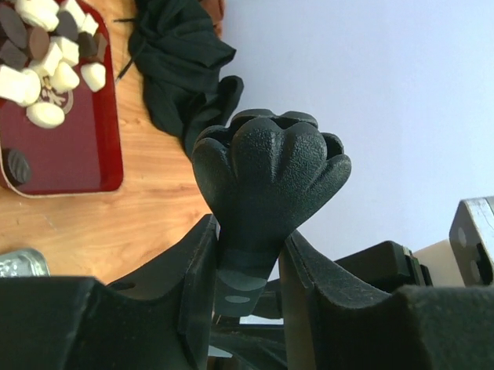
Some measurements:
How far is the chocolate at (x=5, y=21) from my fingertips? around 32.6 cm
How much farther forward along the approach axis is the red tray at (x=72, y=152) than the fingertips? around 19.5 cm
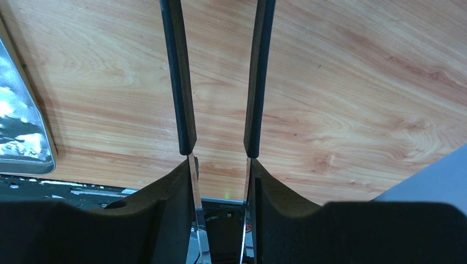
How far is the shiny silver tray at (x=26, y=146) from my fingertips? around 20.0 cm
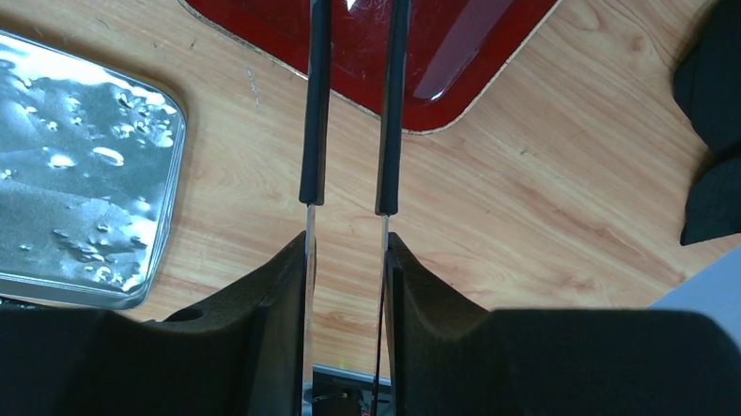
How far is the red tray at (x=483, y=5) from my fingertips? around 14.8 cm
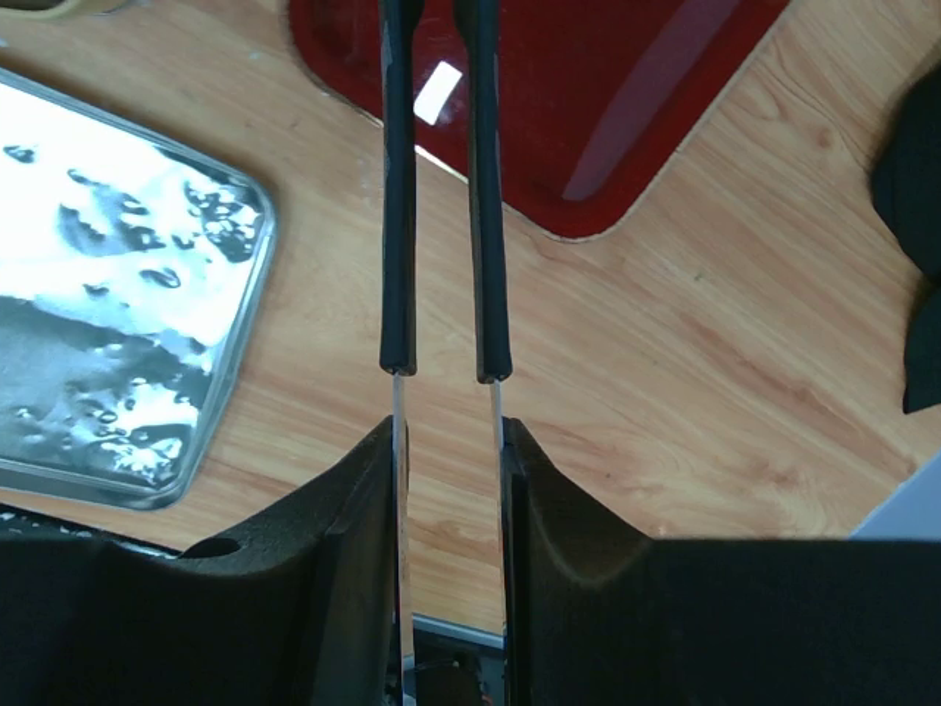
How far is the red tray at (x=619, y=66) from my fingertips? around 19.9 cm
